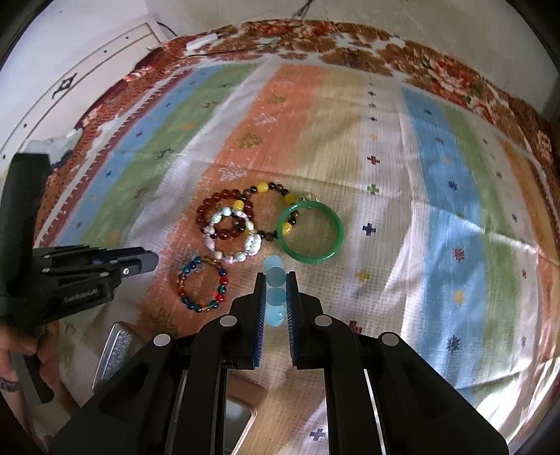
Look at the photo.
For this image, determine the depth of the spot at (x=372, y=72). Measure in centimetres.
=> 43.7 centimetres
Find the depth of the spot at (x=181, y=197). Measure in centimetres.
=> 27.5 centimetres
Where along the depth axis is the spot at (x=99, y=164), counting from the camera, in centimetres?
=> 34.3 centimetres
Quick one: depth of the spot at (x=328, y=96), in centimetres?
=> 36.9 centimetres
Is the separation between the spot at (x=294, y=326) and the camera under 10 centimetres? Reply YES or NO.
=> YES
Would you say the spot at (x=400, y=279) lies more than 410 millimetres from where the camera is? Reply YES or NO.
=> NO
